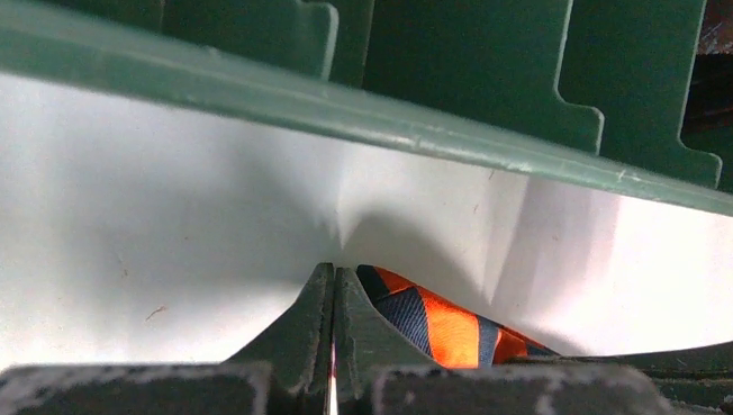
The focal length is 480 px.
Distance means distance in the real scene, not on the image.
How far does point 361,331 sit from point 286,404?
51mm

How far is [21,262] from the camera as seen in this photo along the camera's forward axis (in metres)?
0.103

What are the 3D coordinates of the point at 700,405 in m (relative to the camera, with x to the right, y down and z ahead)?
(0.108, 0.064, 0.160)

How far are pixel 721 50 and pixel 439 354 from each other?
0.390ft

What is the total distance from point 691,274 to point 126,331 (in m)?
0.357

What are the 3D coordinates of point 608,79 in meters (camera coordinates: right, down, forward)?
(0.072, -0.038, 0.148)

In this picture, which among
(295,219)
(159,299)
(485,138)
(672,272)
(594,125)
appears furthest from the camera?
(672,272)

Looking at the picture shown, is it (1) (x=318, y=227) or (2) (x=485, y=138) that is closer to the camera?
(2) (x=485, y=138)

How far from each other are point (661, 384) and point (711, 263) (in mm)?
233

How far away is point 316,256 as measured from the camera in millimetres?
151

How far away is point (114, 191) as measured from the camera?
0.113 meters

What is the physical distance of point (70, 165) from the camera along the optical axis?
10.7 centimetres

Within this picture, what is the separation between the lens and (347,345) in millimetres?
84

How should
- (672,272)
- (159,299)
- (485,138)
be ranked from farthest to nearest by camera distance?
(672,272)
(159,299)
(485,138)

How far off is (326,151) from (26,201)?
0.260ft

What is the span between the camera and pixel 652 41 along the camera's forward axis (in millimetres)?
139

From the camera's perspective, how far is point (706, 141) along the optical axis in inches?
6.97

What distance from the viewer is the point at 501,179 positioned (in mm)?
200

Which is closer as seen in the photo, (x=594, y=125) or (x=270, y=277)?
(x=594, y=125)

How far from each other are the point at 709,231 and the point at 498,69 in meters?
0.320

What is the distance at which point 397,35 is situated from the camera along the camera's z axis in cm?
13.7

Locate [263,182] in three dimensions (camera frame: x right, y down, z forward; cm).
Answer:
(-3.0, -0.7, 13.7)

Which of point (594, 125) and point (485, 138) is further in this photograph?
point (594, 125)
